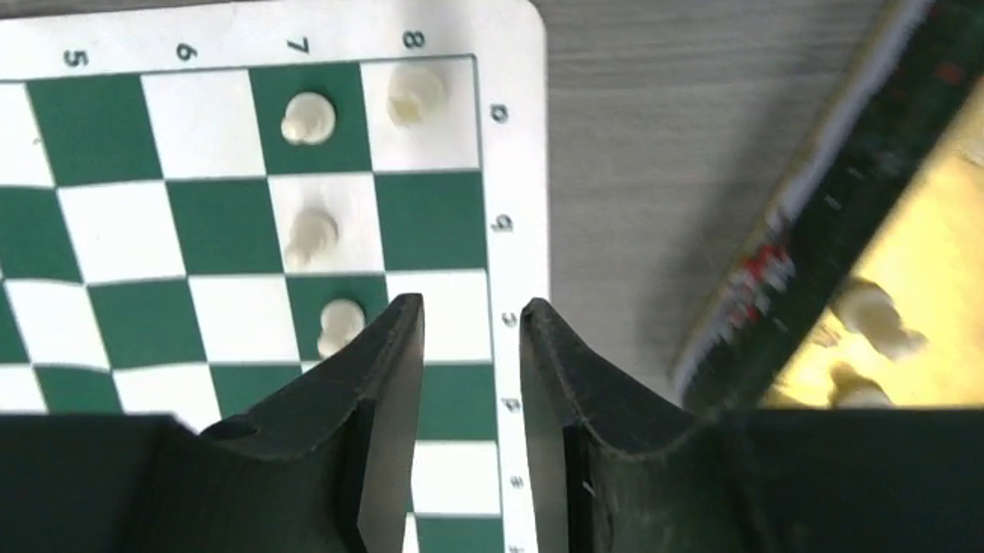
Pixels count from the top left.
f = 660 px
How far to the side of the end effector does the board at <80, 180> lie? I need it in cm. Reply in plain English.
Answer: It comes to 13.7cm to the left.
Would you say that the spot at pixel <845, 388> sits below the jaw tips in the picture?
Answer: Yes.
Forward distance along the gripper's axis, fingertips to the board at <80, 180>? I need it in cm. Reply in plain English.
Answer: 7.8cm or so.
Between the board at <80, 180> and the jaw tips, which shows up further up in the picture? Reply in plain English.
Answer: In the picture, the board at <80, 180> appears further up.
